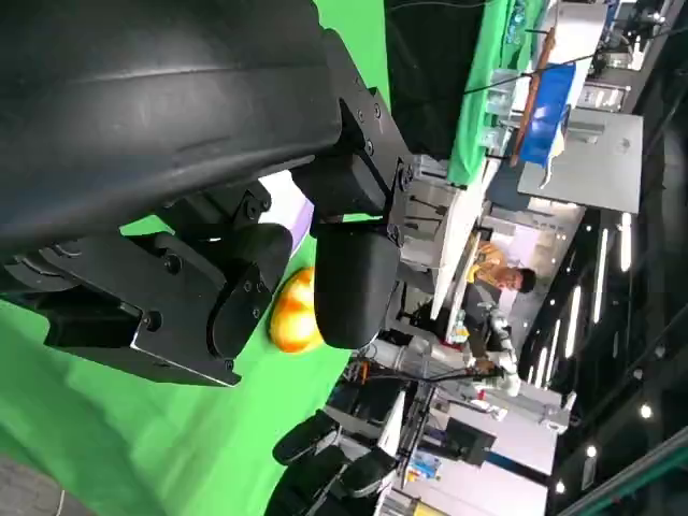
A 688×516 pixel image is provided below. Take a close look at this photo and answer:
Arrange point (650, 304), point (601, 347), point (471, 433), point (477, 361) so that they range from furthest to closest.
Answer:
point (601, 347) → point (650, 304) → point (471, 433) → point (477, 361)

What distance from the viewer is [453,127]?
3.298ft

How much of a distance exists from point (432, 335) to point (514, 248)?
3765 mm

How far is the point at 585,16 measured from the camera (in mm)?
1786

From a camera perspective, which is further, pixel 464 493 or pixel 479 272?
pixel 464 493

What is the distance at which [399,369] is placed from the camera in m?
2.832

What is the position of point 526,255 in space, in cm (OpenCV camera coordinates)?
(253.0, -6.4, 606.7)

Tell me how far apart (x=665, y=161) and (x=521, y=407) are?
4.082 metres

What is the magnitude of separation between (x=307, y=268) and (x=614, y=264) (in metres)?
5.828

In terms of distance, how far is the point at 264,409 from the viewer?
518 millimetres

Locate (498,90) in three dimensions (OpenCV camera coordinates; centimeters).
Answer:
(32.8, -37.5, 93.1)

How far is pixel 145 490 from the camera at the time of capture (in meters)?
0.346

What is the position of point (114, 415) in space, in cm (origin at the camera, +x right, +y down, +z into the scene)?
(-16.4, 10.9, 29.3)

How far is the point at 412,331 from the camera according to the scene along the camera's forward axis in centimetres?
303.2

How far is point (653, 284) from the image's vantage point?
4496 mm

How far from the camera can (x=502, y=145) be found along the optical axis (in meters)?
1.044

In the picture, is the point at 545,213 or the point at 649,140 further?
the point at 545,213

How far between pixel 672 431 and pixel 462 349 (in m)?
2.256

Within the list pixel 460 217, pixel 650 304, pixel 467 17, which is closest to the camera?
pixel 467 17

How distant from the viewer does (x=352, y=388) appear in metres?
2.987

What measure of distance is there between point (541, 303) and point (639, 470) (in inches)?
101.49

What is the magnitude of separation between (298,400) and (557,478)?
222.94 inches

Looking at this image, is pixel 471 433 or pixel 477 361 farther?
pixel 471 433
